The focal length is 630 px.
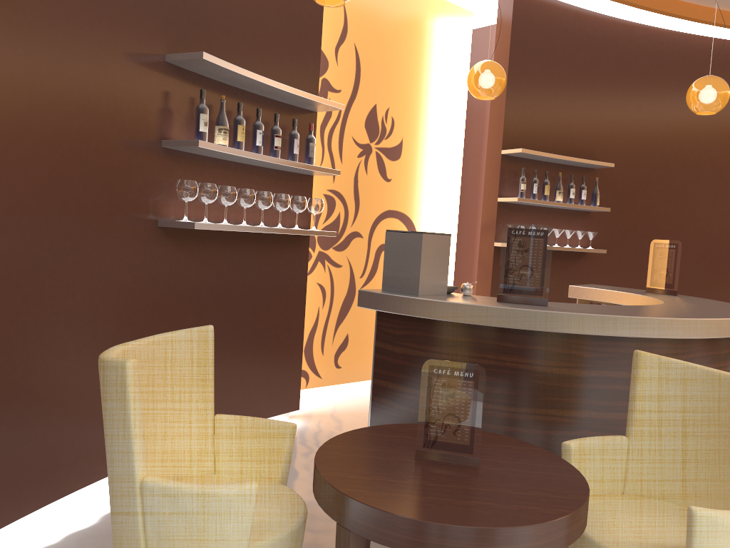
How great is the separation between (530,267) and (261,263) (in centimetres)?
178

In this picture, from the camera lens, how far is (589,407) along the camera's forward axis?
121 inches

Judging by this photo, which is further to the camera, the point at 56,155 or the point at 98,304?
the point at 98,304

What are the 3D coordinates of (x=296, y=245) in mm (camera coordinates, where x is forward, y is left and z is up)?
(4430, 482, 197)

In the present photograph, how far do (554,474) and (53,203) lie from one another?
89.9 inches

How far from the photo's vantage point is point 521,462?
212 centimetres

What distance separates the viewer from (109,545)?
8.93ft

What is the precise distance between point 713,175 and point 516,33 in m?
2.94

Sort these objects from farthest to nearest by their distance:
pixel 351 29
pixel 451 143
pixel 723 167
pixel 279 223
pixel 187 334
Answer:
pixel 723 167
pixel 451 143
pixel 351 29
pixel 279 223
pixel 187 334

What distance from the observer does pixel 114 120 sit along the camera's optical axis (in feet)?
9.96

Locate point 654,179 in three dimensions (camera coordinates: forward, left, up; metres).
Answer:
(6.86, -3.15, 1.03)

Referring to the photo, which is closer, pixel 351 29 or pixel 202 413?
pixel 202 413

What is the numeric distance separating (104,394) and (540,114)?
210 inches

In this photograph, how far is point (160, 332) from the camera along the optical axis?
3.46m

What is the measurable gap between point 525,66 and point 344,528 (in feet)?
17.3

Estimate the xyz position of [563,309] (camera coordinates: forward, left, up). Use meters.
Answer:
(3.14, -0.99, -0.18)

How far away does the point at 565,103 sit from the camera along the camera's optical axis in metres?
6.33

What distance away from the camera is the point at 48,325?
2.76 meters

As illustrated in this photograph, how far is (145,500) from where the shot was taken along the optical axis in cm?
178

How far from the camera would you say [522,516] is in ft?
5.57

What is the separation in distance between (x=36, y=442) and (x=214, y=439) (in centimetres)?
92

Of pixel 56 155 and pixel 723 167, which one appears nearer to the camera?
pixel 56 155

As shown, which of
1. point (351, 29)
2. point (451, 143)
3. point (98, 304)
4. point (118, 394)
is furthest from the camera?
point (451, 143)
